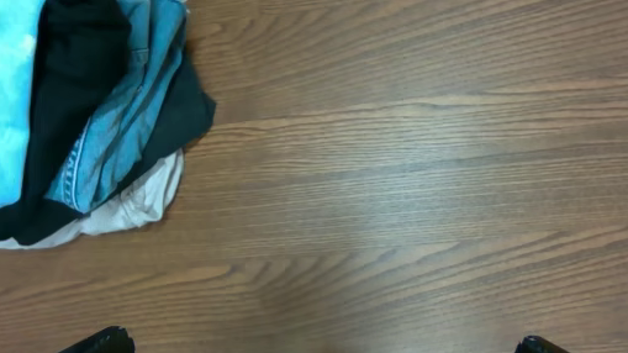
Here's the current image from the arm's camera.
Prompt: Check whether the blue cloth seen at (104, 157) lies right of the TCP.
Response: no

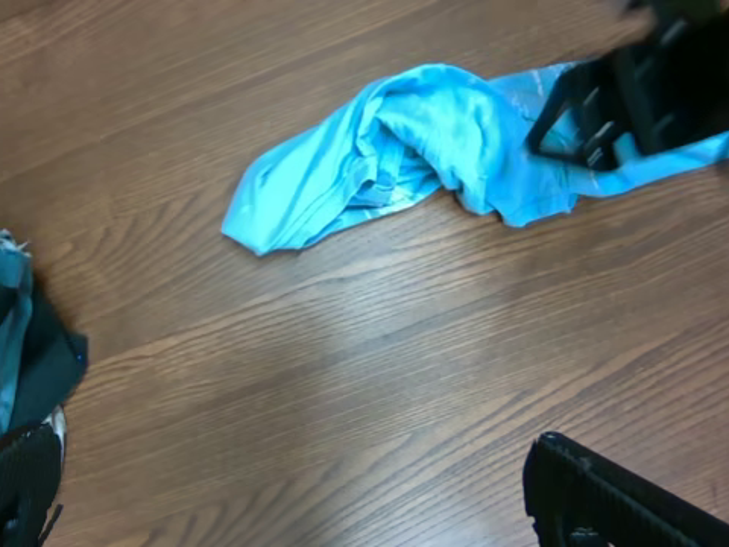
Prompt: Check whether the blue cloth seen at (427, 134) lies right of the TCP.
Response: yes

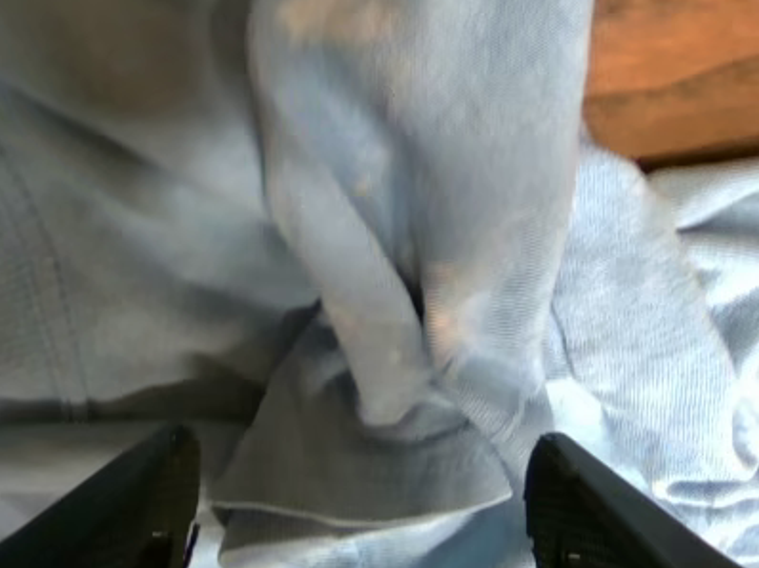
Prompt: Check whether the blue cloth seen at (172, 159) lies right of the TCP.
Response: no

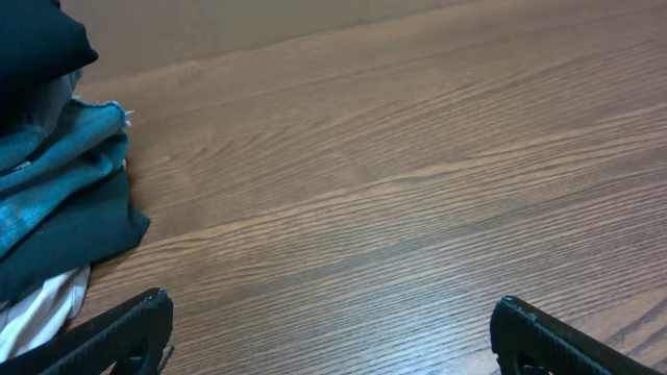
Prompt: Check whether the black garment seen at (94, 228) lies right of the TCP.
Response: no

